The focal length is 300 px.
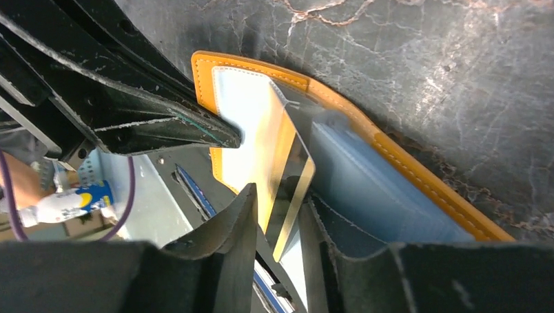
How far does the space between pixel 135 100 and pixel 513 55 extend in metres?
0.159

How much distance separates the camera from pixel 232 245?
7.4 centimetres

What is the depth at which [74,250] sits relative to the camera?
0.034 metres

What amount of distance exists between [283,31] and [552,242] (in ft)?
0.408

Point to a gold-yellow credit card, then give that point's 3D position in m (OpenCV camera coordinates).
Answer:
(280, 175), at (0.002, 0.008, 0.131)

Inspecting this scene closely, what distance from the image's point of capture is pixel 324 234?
83 millimetres

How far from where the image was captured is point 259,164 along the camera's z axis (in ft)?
0.495

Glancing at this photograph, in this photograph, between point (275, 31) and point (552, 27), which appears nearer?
point (552, 27)

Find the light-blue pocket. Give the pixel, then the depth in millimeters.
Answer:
(377,181), 92 millimeters

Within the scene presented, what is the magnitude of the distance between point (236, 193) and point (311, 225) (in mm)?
129

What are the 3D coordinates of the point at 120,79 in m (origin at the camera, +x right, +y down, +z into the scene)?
(-0.073, -0.036, 0.140)

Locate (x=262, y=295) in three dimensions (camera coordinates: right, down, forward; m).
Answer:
(-0.011, 0.104, 0.223)

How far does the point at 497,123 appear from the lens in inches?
3.27

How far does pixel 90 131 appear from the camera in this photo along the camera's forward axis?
16.4 cm

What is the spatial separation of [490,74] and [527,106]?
0.041ft

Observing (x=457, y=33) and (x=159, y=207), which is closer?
(x=457, y=33)

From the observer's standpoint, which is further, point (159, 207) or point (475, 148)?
point (159, 207)

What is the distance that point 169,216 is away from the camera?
1.191 feet

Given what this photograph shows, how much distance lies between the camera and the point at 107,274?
32 mm
